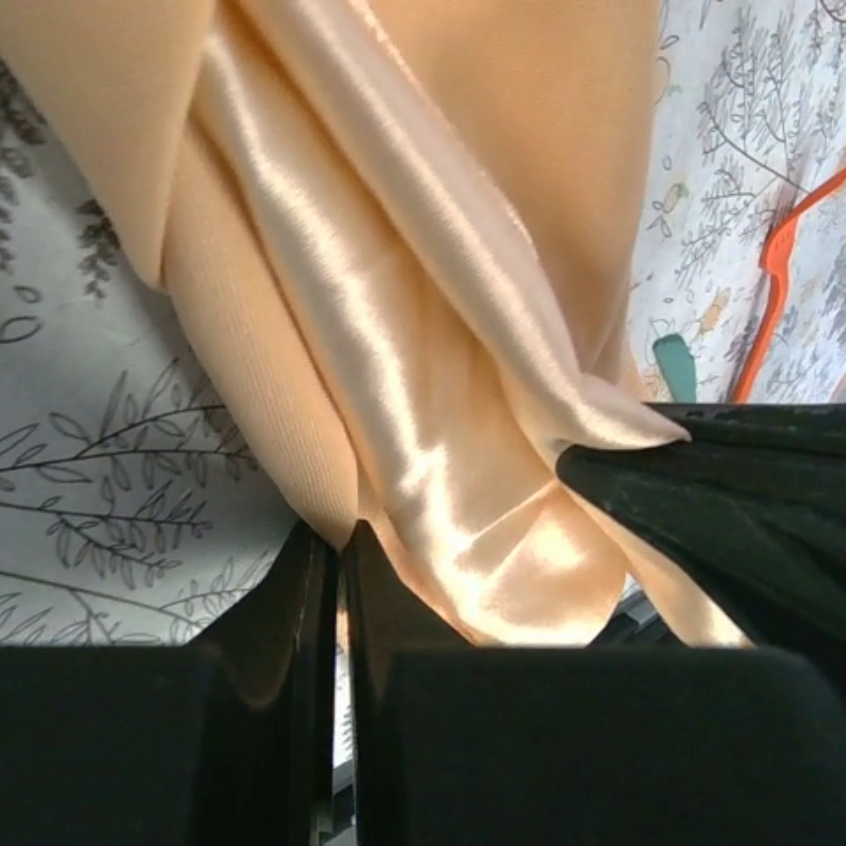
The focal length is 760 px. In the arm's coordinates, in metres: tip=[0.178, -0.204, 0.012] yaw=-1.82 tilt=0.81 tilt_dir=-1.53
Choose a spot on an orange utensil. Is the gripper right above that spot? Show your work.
Orange utensil: pixel (781, 238)
Where the gripper would land: (319, 514)
Error right in the picture ~ 0.236 m
Error up in the picture ~ -0.012 m (measured in the arm's xy plane; from this camera angle, the point appears above the landing spot)
Picture right, in the arm's axes = (cos(yaw), sin(yaw)) = (cos(-1.82), sin(-1.82)) = (-0.247, -0.969)
Picture up, in the arm's axes = (-sin(yaw), cos(yaw)) = (0.969, -0.247)
Move = error right * picture right + error up * picture up = 0.236 * (-0.247, -0.969) + (-0.012) * (0.969, -0.247) = (-0.070, -0.226) m
Target = tip + move = (0.178, -0.204) + (-0.070, -0.226) = (0.108, -0.430) m
Length of the move = sqrt((-0.070)**2 + (-0.226)**2) = 0.237 m
Lined up (within 0.02 m)? 0.237 >= 0.02, so no
